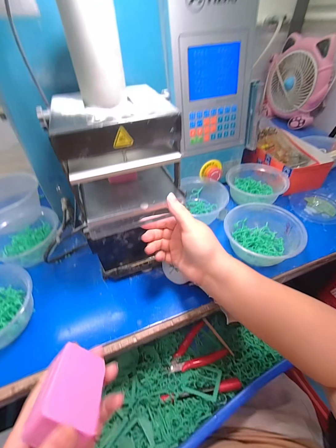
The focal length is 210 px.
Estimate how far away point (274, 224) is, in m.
0.373
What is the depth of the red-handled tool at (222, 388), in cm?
36.5
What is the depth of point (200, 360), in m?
0.402
